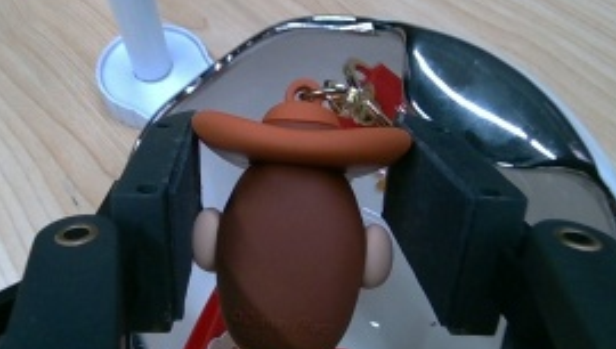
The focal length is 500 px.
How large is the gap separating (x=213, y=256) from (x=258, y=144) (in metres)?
0.022

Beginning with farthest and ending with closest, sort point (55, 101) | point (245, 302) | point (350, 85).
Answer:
1. point (55, 101)
2. point (350, 85)
3. point (245, 302)

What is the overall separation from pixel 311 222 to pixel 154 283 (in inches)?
1.06

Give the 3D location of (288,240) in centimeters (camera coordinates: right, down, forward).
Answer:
(-0.3, 1.1, 8.3)

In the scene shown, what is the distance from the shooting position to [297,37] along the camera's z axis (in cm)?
14.4

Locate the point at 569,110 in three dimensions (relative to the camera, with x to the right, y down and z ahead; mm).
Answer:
(128, -32, 258)

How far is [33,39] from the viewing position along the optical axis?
27.0 cm

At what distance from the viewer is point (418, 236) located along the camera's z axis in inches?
3.55

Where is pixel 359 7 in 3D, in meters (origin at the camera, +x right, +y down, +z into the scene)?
(0.030, -0.098, 0.289)

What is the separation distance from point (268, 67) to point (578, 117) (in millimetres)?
177

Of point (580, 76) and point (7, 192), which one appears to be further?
point (580, 76)

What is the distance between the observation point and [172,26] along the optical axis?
0.261 meters

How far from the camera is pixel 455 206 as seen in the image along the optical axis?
0.256 feet

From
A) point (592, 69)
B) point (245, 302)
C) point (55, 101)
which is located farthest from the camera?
point (592, 69)

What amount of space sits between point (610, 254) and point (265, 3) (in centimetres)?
25.5

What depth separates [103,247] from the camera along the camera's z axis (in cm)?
6.3

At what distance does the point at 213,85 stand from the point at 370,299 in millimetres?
102

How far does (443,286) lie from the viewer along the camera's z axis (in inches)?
3.23

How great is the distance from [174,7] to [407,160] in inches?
9.30

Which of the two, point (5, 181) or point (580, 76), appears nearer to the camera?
point (5, 181)

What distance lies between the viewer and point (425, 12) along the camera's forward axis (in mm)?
288

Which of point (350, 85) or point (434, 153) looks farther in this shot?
point (350, 85)

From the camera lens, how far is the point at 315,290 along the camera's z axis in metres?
0.083
